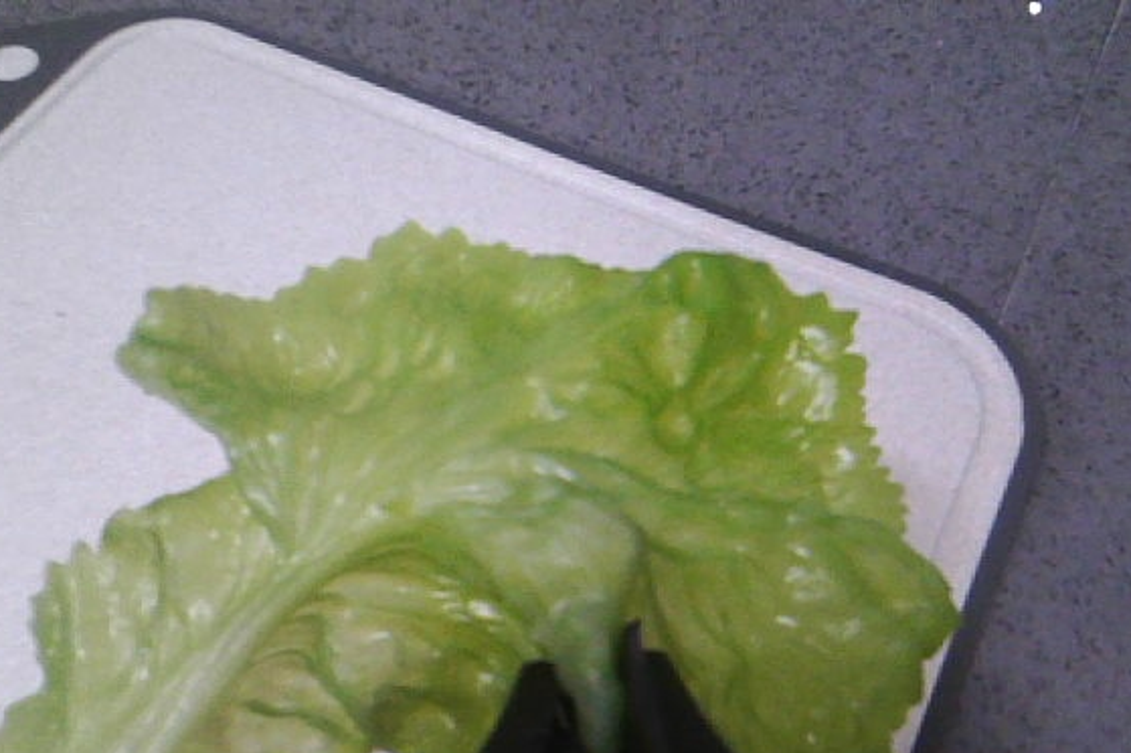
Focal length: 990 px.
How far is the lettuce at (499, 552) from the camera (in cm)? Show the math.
Real size ≈ 12.5 cm
Endpoints: (35, 627), (896, 489)
Size in the image = √((896 − 35)² + (627 − 489)²) = 872 px
Depth = focal length × real size ÷ size in the image = 990 × 12.5 ÷ 872 = 14.2 cm
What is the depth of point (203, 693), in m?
0.13
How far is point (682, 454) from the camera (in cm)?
14.8
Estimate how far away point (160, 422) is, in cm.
25.1
